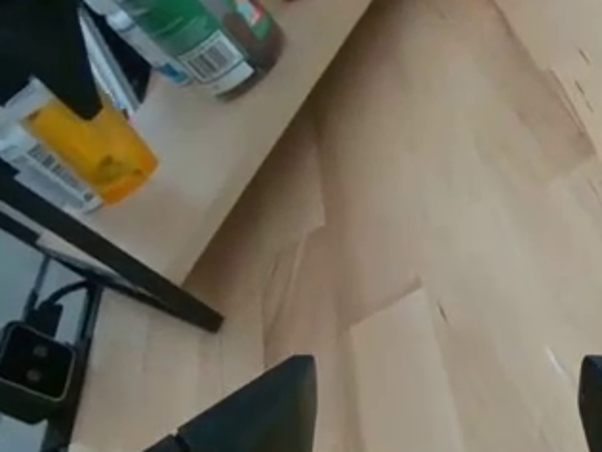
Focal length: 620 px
**the camera and pixel (x=481, y=308) more than 0.5 metres apart?**
no

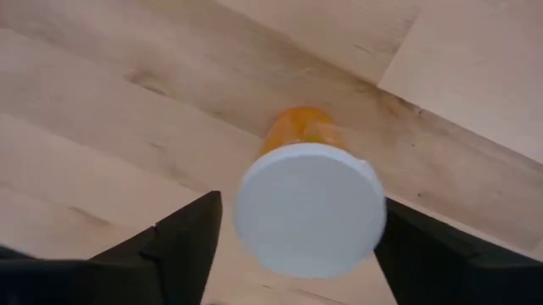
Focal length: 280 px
**the camera and pixel (x=145, y=226) more than 0.09 metres apart?**
yes

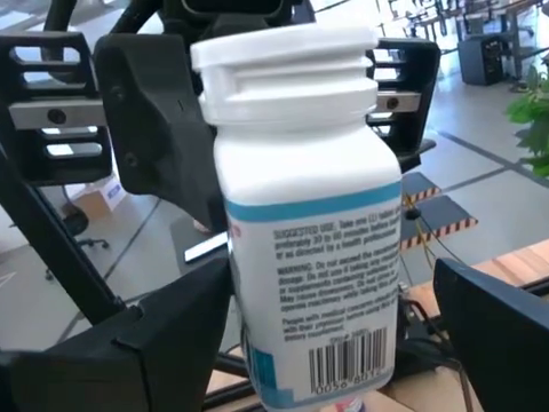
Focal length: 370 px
**the camera and pixel (x=56, y=55) more than 0.38 metres apart?**
no

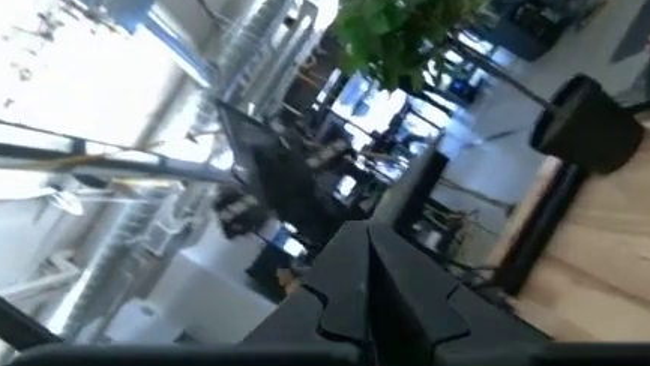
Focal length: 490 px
**the camera and pixel (x=35, y=131) more than 1.5 metres apart?**
yes

